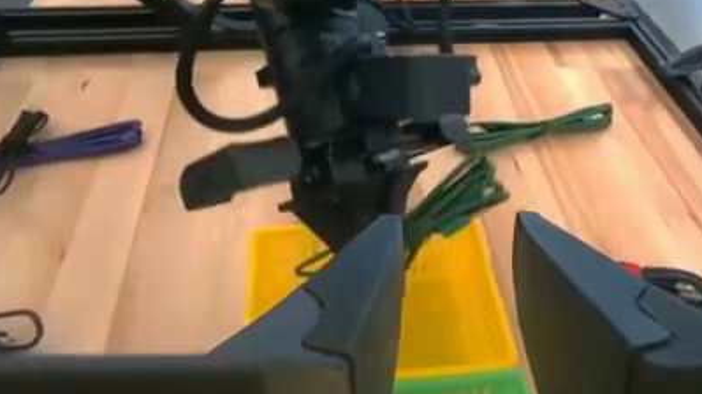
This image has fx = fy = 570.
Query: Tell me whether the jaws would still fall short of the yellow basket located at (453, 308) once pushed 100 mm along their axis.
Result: Yes
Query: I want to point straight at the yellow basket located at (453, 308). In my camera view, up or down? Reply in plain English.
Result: As shown by the wrist cam, the gripper reaches the yellow basket located at (453, 308) in aim by moving down.
